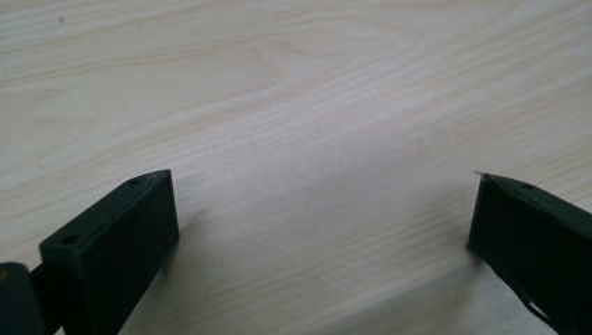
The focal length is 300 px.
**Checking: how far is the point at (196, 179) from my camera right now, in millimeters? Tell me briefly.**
The distance from the camera to the point at (196, 179) is 108 millimeters.

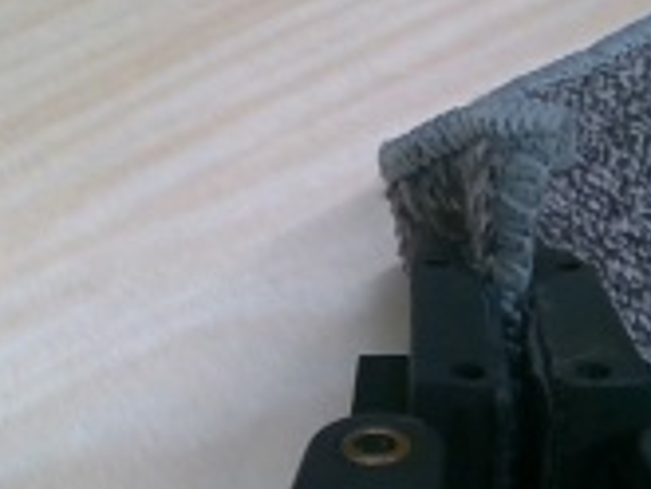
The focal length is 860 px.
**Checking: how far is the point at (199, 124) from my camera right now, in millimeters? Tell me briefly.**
The distance from the camera to the point at (199, 124) is 156 millimeters.

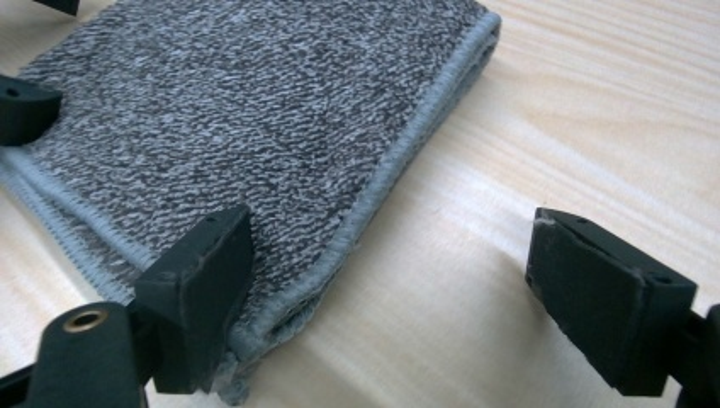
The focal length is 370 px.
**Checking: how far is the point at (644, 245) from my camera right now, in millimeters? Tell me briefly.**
The distance from the camera to the point at (644, 245) is 107 millimeters.

